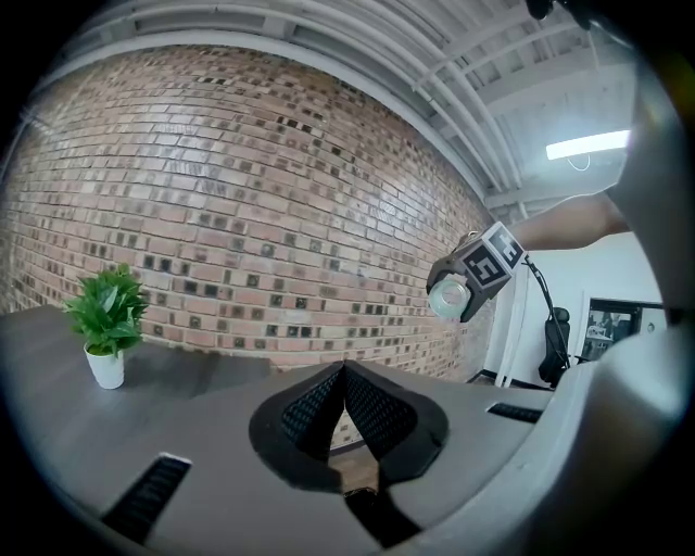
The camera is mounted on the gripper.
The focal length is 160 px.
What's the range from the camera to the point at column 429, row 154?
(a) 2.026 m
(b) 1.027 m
b

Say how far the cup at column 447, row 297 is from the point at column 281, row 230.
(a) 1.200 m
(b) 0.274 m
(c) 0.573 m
c

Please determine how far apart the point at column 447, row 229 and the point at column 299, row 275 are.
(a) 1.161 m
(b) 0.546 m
a

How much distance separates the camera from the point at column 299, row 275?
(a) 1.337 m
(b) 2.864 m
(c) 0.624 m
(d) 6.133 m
c

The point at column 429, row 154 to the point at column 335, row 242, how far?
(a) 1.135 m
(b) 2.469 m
a

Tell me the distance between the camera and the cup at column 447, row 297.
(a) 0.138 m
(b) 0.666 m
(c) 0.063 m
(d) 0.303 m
d

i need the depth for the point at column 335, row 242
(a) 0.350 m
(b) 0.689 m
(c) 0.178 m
b

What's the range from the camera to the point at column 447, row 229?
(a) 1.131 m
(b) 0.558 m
a

